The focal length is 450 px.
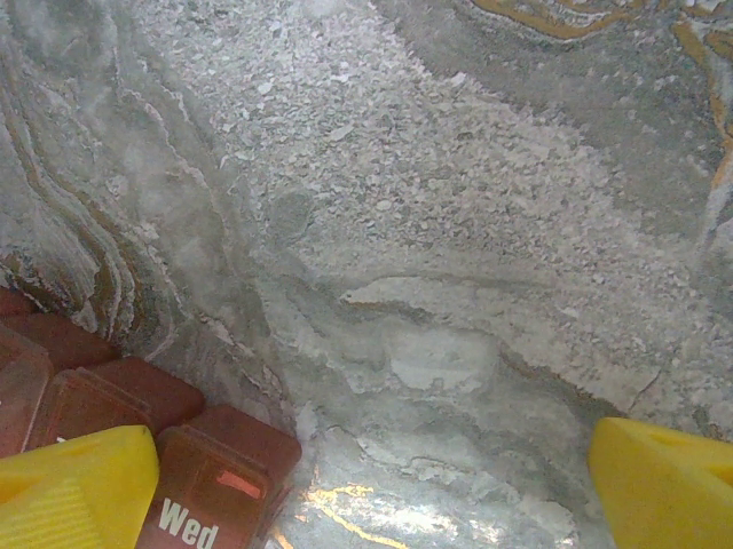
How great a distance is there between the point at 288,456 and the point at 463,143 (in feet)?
0.271

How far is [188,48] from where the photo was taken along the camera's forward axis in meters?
0.115

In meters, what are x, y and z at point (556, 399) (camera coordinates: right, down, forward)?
(0.042, 0.028, 0.100)

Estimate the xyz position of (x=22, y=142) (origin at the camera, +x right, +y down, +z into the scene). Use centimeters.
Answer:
(-9.8, -3.8, 12.6)

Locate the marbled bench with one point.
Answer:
[435, 229]

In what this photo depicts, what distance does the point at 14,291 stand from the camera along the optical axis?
0.414 ft

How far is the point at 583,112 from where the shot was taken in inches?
3.80

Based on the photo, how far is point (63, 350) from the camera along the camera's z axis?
0.345 feet

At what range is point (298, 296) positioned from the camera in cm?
11.1

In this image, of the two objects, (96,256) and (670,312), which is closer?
(670,312)

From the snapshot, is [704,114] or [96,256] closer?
[704,114]

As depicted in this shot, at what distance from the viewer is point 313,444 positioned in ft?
0.366

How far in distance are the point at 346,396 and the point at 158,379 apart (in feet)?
0.154

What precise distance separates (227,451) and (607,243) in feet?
0.305

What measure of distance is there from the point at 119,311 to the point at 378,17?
0.101m

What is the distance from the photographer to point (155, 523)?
95 mm

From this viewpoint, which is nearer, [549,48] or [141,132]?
[549,48]

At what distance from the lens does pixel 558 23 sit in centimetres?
9.7
